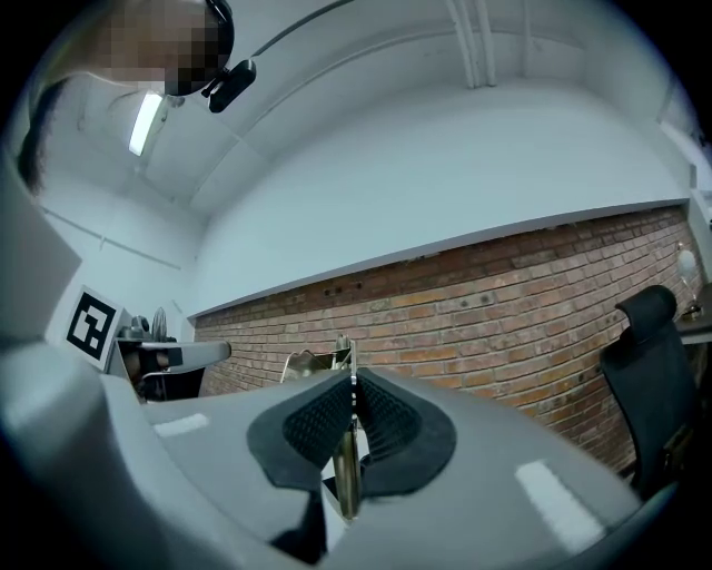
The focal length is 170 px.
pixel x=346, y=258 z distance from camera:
76.8 cm.
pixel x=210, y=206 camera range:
219.7 cm.
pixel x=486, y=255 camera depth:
62.3 cm.
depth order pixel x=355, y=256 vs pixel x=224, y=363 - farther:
Pixel x=224, y=363.
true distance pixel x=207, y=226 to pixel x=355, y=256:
321.7 cm.
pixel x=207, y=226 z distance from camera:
233.0 cm.
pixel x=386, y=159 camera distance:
84.3 cm.
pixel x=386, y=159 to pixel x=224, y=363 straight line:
209.3 cm.
